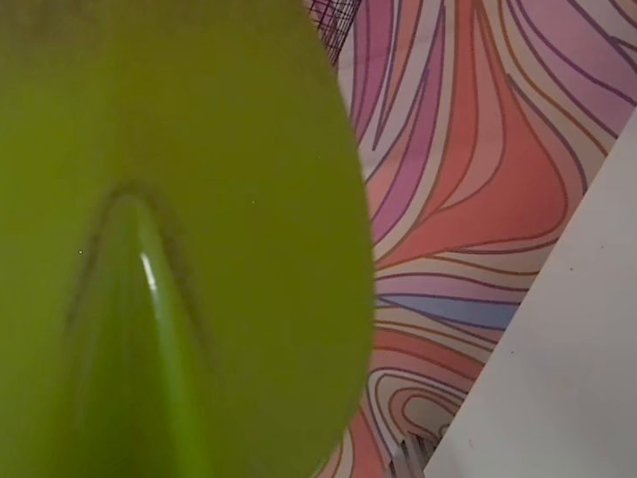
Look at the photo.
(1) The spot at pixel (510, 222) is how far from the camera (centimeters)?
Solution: That's 71.5 cm.
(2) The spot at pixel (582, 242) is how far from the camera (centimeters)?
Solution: That's 60.8 cm.
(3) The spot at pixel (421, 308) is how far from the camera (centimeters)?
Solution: That's 74.0 cm.
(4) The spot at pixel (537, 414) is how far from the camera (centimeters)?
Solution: That's 57.2 cm.
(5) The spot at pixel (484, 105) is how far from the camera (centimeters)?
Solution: That's 67.9 cm.
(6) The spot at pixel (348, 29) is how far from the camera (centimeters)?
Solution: That's 63.5 cm.
